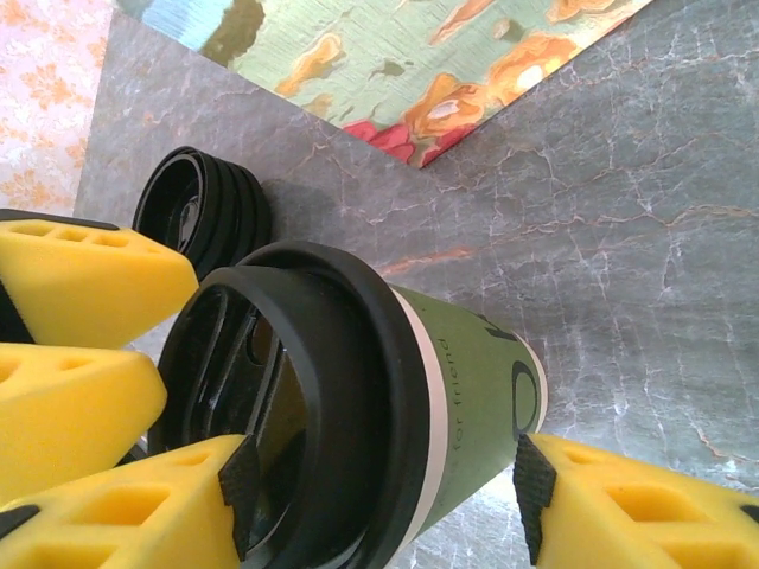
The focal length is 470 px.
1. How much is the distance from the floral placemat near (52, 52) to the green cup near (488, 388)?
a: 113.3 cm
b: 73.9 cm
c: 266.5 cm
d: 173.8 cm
b: 73.9 cm
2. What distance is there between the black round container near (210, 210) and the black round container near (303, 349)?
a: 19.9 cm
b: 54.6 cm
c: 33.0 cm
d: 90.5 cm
a: 19.9 cm
